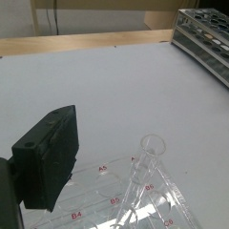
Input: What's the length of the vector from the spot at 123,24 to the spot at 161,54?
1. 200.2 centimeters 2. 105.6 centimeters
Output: 1
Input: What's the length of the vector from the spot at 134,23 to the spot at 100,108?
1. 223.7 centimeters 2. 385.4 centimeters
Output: 1
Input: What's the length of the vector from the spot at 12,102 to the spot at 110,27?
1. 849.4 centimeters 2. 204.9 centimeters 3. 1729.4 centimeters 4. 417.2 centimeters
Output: 2
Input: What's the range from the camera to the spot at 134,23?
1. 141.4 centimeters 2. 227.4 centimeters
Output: 2
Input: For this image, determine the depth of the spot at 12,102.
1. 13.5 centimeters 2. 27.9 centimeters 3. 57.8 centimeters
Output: 2
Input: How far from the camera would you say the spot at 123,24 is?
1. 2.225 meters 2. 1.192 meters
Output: 1
